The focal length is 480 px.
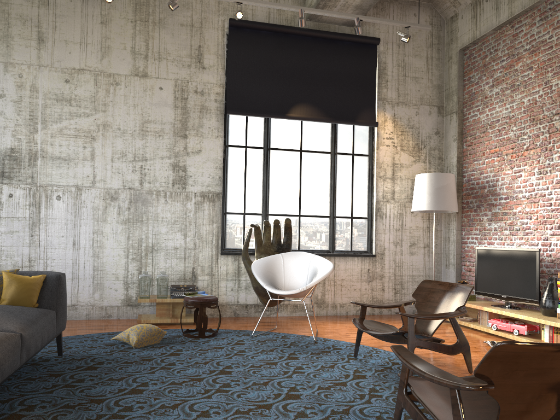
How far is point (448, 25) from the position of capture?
8.24 metres

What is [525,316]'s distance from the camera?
5683 mm

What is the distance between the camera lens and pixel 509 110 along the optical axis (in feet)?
22.6

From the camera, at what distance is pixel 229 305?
7291 millimetres

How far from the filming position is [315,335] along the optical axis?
604 centimetres

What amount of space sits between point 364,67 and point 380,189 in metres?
2.00

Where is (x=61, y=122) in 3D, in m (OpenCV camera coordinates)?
(-3.05, -1.44, 6.77)

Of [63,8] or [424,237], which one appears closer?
[63,8]

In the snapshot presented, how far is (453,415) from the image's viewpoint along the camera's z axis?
2.23 m

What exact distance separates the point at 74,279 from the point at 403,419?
514cm

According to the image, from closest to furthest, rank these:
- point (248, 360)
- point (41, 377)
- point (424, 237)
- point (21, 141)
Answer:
1. point (41, 377)
2. point (248, 360)
3. point (21, 141)
4. point (424, 237)

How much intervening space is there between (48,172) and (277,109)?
3.44m

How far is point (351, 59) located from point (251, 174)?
2487mm

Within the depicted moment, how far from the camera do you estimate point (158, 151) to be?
708 cm

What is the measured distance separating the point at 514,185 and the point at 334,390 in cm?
448

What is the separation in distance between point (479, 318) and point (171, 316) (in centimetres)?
423

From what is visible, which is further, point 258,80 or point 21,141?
point 258,80

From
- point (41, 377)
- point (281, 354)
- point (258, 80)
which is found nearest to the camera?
point (41, 377)

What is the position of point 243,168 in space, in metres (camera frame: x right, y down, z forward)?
(-0.57, -0.88, 7.50)

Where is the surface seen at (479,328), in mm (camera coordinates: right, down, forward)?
(2668, 1379, 6470)

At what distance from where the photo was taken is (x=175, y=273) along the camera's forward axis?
7107 millimetres

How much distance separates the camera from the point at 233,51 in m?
7.36
